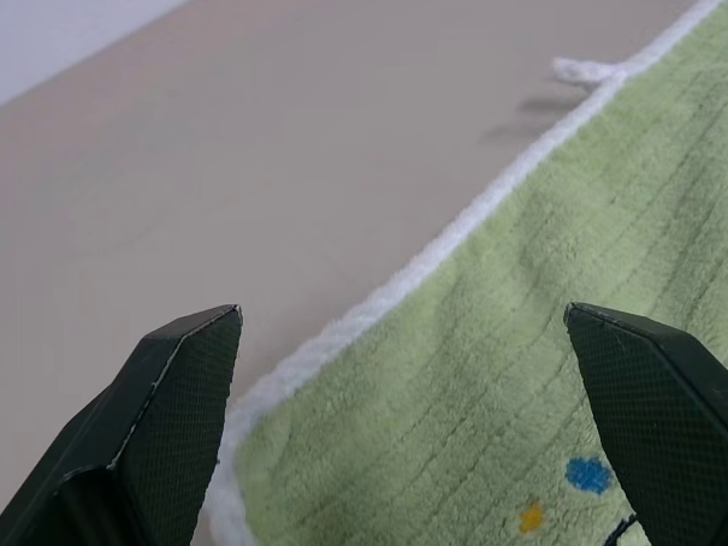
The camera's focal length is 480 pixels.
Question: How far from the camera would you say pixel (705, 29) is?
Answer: 23.5 cm.

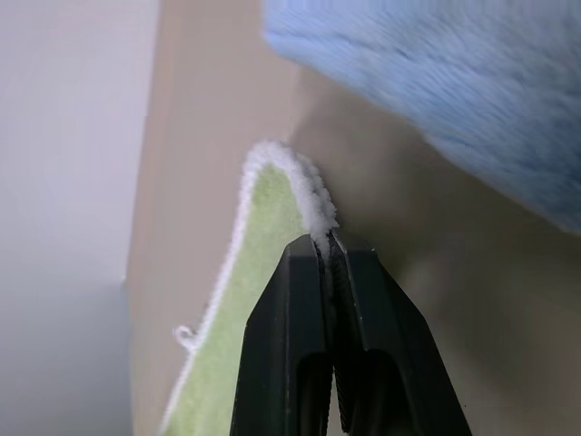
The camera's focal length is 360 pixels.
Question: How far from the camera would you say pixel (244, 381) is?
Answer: 5.8 cm.

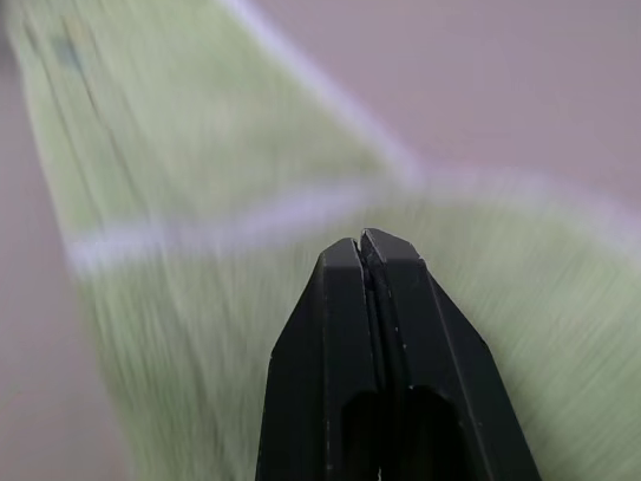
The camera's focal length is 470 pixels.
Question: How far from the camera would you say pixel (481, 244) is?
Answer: 11.6 cm.

